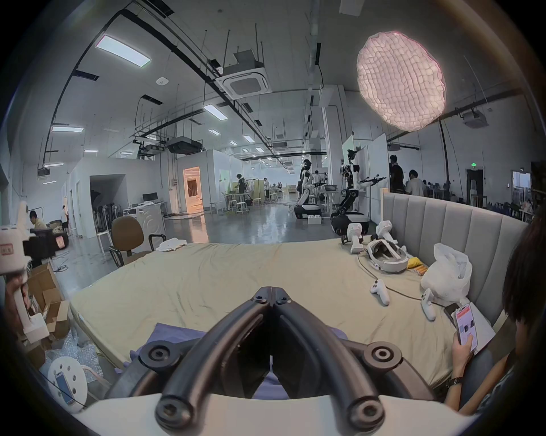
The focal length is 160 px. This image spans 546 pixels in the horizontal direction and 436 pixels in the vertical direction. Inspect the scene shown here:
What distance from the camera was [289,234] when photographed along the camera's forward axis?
3.159m

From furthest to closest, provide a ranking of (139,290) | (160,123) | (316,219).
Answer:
(160,123)
(316,219)
(139,290)

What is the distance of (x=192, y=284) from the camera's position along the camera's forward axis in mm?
705

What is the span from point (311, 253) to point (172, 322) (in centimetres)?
86.1

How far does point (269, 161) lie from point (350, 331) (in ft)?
25.173

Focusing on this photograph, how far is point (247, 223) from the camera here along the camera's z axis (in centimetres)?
442.1

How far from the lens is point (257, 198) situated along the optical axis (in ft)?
23.806

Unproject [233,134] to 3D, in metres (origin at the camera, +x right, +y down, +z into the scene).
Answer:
(-1.963, -4.223, 7.241)

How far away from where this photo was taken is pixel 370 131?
5.866m

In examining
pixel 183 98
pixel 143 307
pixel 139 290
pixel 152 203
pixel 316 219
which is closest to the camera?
pixel 143 307

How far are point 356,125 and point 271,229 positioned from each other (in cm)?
619.9

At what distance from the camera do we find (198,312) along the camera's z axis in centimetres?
51.0

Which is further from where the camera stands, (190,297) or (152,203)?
(152,203)

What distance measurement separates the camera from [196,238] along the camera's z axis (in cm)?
344.9

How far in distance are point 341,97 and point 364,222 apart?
560.9cm

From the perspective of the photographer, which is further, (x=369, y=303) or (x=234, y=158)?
(x=234, y=158)

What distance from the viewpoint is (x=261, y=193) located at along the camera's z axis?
7232 millimetres

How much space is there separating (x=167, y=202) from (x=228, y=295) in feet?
25.563

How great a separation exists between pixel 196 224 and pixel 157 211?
7.907ft

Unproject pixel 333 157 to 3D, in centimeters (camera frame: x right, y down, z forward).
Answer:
(227.7, -226.0, 550.3)

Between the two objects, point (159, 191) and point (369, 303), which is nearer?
point (369, 303)

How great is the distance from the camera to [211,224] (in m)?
4.820

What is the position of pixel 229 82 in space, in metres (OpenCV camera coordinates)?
(-0.895, -2.825, 2.484)
